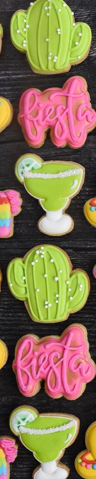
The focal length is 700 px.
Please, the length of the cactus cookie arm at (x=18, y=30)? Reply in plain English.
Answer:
About 0.047 m.
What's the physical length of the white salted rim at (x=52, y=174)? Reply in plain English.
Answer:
Roughly 0.066 m.
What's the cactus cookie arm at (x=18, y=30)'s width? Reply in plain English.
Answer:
It's about 0.018 m across.
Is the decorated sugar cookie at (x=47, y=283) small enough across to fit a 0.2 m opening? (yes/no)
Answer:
yes
